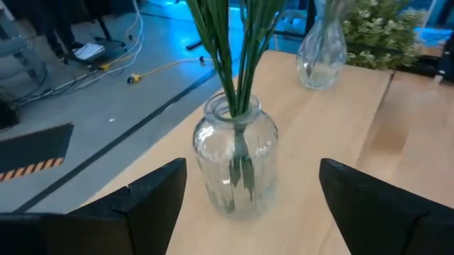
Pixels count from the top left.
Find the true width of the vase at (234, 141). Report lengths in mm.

approximately 56 millimeters

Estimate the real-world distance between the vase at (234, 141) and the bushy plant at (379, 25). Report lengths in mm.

approximately 378 millimeters

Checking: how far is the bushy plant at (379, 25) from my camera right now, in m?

approximately 0.372 meters

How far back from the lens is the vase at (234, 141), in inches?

approximately 5.6 inches

